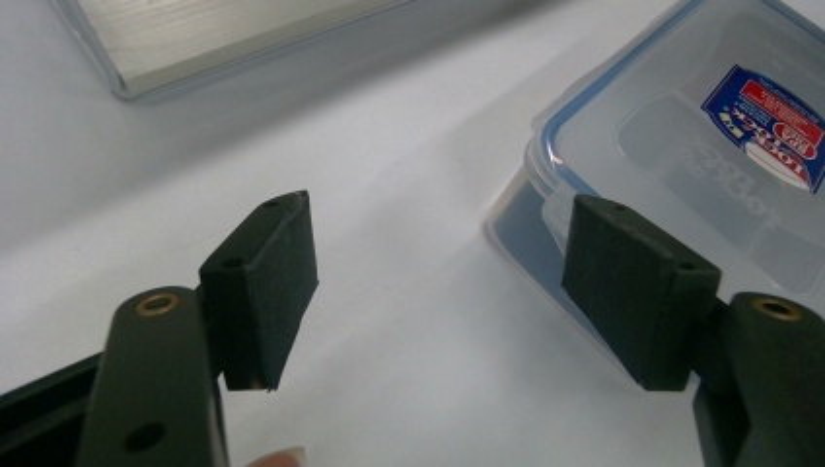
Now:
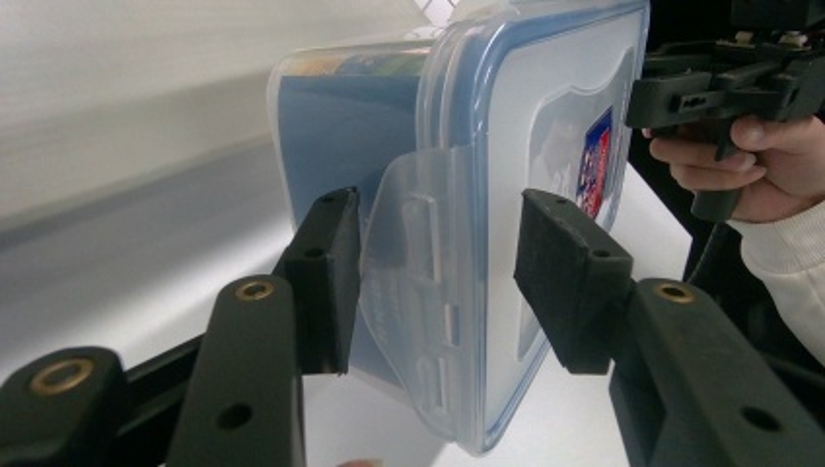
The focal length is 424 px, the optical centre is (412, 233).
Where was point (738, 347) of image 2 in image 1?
on the gripper
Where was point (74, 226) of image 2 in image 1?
[286, 57]
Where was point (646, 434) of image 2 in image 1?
on the gripper
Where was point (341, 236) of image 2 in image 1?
on the gripper
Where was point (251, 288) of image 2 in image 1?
on the gripper
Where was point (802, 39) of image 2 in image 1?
out of view
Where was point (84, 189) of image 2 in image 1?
[289, 24]
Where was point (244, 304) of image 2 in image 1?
on the gripper
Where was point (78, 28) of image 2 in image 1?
out of view
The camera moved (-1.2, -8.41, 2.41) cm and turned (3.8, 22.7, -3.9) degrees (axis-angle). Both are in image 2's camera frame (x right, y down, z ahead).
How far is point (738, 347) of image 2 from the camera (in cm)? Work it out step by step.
Match in image 1: it moves with the camera, so can't triangulate
Depth by eye: about 6.0 cm
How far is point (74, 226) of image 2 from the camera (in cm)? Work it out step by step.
Match in image 1: (286, 57)
Lens distortion: small
Without the rotation = (286, 57) rotated by (-3.8, -22.7, 3.9) degrees = (89, 38)
Disparity in y = 38 - 226 = -188 px
Pixels from centre = 38 - 233 = -195 px
Depth = (focal length * move down - pixels from centre * move ahead) / disparity = (424 * (-8.41) - (-195) * 2.41) / (-188) = (-3565.84 - (-469.95)) / (-188) = -3095.89 / (-188) = 16.5 cm
